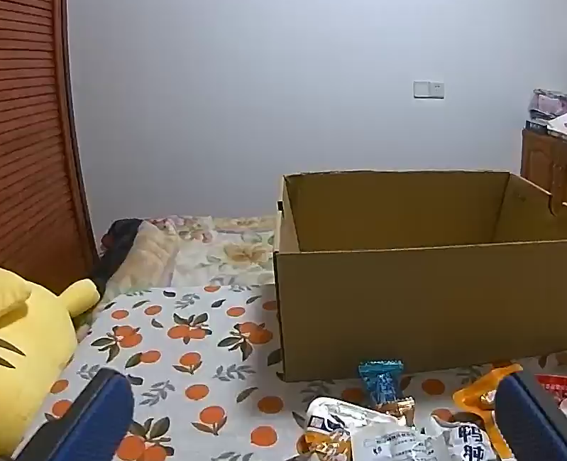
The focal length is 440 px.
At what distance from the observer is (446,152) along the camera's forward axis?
2.220 metres

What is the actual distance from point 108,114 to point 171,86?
373 millimetres

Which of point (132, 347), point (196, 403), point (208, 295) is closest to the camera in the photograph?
point (196, 403)

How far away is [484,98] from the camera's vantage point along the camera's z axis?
2.106 metres

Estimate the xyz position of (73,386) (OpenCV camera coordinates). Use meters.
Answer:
(-0.197, 0.141, 0.352)

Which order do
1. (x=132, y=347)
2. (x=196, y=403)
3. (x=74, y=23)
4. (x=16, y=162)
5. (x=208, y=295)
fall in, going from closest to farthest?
(x=196, y=403)
(x=132, y=347)
(x=208, y=295)
(x=16, y=162)
(x=74, y=23)

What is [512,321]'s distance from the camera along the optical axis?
334 millimetres

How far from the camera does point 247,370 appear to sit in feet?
1.235

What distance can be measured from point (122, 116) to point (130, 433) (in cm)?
210.0

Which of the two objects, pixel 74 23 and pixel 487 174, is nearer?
pixel 487 174

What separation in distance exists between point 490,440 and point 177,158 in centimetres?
214.1

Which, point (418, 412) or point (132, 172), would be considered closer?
point (418, 412)

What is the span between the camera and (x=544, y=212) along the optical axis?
0.431 meters

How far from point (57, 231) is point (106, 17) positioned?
54.81 inches

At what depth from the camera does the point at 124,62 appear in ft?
6.645

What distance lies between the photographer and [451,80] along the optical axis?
2076 mm

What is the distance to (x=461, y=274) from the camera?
1.031 feet

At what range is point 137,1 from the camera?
1915 mm

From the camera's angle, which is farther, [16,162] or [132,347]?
[16,162]

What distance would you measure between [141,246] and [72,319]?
1.234 feet

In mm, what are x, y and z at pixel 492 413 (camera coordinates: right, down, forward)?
(149, 131, 268)

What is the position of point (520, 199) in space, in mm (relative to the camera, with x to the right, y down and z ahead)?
(292, -40, 483)

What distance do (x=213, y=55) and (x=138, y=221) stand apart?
1108 millimetres
